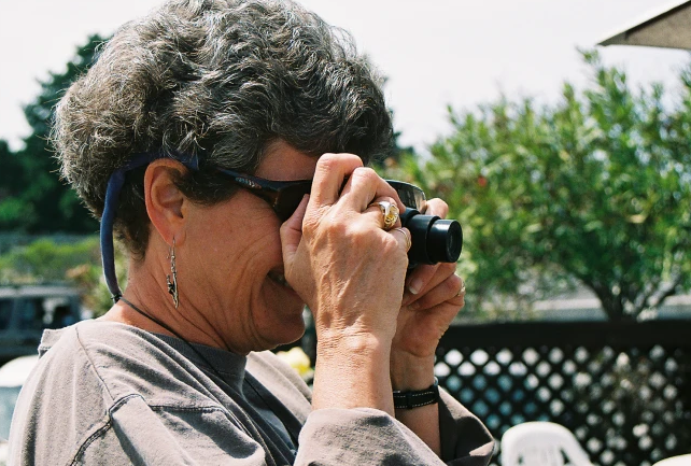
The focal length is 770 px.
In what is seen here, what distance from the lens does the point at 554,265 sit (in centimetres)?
603

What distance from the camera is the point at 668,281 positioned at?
5.59 meters

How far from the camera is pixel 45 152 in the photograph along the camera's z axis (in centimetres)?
166

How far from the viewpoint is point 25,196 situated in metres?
51.6

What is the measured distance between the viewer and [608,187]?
18.2 ft

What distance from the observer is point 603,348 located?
16.1 feet

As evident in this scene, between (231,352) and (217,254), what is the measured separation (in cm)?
19

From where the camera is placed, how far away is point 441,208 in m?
1.44

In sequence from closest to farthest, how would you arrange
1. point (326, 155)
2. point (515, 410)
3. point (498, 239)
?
1. point (326, 155)
2. point (515, 410)
3. point (498, 239)

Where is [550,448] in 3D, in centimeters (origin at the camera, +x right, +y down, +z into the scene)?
(108, 113, 403)

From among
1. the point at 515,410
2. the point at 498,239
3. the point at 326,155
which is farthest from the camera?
the point at 498,239

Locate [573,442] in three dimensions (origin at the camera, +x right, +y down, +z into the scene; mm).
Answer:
(1216, 1122, 4105)

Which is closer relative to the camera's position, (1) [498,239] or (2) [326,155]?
(2) [326,155]

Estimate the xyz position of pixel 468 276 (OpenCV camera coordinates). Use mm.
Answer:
(954, 334, 5963)

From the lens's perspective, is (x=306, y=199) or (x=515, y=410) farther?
(x=515, y=410)

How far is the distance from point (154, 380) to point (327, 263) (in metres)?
0.29

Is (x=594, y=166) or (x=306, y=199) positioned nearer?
(x=306, y=199)

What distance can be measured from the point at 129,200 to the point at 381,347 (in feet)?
1.61

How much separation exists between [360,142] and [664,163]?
479 cm

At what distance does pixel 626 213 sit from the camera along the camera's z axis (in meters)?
5.46

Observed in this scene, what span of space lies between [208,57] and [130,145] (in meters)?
0.18

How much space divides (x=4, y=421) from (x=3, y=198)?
54431 mm

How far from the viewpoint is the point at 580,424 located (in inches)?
193
